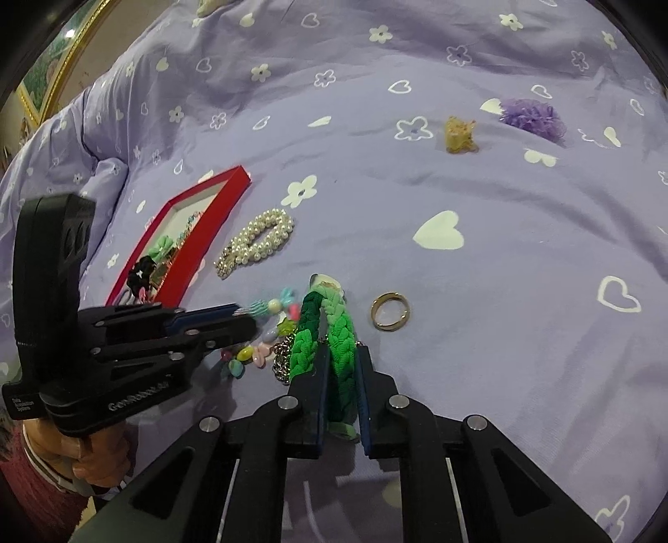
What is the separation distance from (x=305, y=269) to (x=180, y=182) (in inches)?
17.45

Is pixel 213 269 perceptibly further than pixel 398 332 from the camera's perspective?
Yes

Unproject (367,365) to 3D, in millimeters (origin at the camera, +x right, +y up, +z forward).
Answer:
(12, -33, 103)

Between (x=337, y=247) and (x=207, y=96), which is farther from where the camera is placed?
(x=207, y=96)

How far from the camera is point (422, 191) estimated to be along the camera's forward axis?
0.192 meters

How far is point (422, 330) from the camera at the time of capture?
136mm

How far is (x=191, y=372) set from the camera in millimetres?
109

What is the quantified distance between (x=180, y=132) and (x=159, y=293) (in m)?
0.489

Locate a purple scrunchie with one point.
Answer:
(530, 114)

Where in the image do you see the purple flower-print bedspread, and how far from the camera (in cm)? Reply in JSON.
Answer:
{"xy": [479, 200], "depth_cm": 16.7}

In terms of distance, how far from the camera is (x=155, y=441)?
0.138 metres

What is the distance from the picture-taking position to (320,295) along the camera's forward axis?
148 mm

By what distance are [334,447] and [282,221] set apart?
183 millimetres

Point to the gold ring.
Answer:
(390, 311)

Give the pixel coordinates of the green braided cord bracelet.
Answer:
(333, 334)

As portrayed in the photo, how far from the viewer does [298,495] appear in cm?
9.6

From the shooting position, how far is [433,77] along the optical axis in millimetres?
283

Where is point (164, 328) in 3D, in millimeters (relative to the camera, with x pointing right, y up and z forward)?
(-116, -28, 140)

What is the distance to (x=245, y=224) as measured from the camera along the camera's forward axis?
25.7 cm

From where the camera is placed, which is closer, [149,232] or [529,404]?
[529,404]

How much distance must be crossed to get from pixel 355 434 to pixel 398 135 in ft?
0.923
